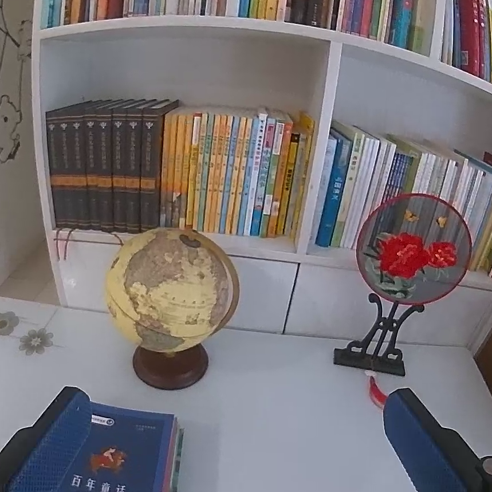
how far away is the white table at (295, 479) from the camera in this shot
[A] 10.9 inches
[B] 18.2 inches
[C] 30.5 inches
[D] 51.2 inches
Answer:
[B]
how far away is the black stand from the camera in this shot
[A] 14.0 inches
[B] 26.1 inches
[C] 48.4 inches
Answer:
[B]
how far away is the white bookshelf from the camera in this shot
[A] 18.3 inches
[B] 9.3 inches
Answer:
[A]
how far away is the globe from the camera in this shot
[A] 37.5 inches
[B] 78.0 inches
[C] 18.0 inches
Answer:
[C]
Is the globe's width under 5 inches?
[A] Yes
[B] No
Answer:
[B]
